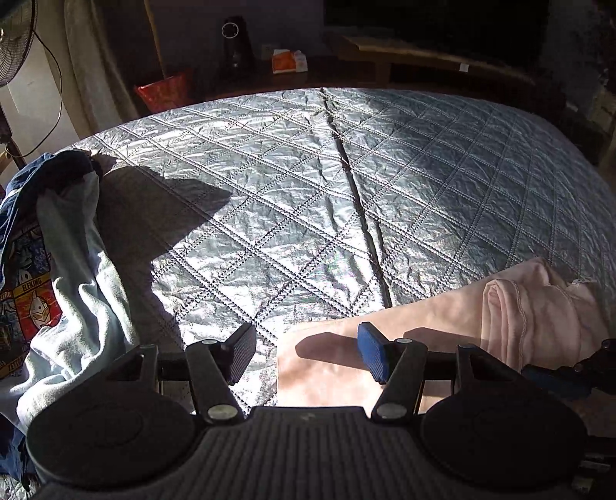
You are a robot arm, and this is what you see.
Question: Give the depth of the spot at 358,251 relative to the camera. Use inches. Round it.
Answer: Somewhere near 10 inches.

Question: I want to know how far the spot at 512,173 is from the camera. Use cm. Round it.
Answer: Depth: 32 centimeters.

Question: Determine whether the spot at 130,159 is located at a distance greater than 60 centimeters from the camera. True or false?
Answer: false

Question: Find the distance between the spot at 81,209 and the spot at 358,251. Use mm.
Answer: The distance is about 282 millimeters.

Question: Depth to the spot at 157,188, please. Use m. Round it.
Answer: I'd say 0.31 meters.

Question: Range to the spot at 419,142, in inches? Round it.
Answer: 14 inches, roughly.

